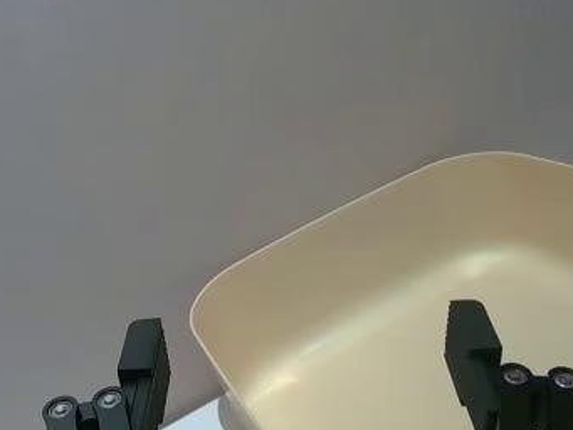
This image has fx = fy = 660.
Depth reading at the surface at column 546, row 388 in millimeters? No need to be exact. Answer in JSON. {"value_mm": 155}
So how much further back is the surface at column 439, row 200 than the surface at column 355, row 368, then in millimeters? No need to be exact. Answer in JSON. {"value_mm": 64}
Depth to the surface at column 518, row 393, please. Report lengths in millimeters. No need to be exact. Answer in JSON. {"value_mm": 154}
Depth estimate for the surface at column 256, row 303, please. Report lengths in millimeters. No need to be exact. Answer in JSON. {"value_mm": 402}
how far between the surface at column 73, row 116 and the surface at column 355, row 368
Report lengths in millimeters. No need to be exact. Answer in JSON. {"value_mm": 213}
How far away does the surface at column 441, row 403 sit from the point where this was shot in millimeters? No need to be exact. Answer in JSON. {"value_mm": 354}
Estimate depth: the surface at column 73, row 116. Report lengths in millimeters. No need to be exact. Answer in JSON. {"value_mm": 334}
